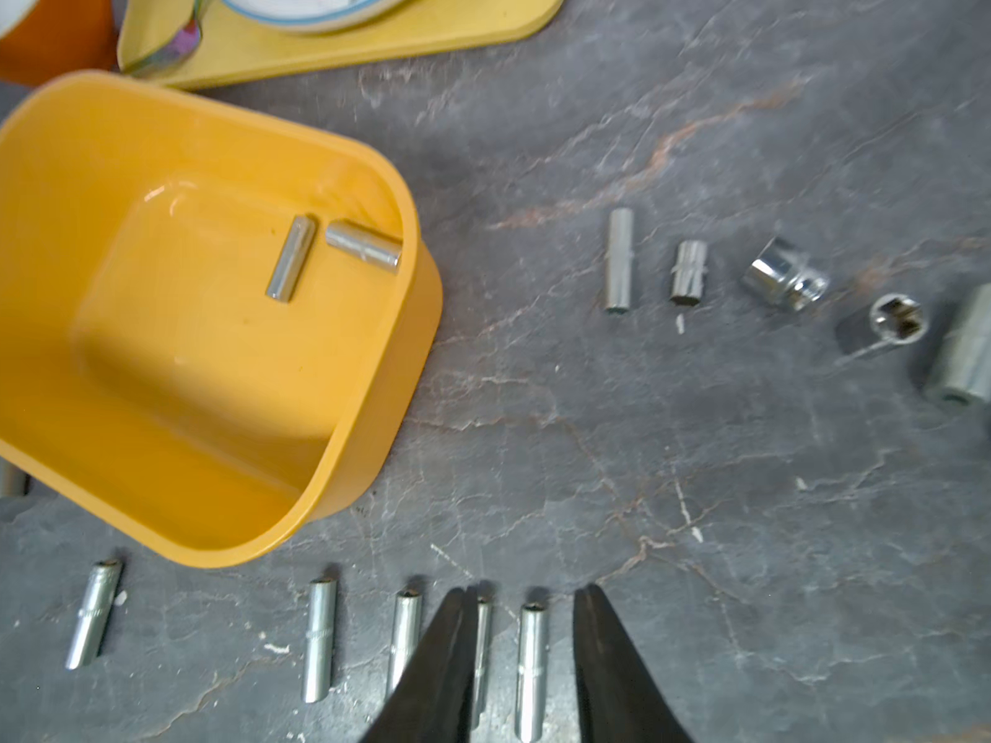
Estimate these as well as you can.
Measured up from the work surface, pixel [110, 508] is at 0.07 m.
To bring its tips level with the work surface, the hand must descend 0.10 m.
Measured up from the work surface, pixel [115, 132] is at 0.04 m.
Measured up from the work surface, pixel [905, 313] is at 0.02 m.
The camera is 0.20 m above the work surface.
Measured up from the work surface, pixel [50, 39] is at 0.04 m.
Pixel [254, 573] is 0.00 m above the work surface.
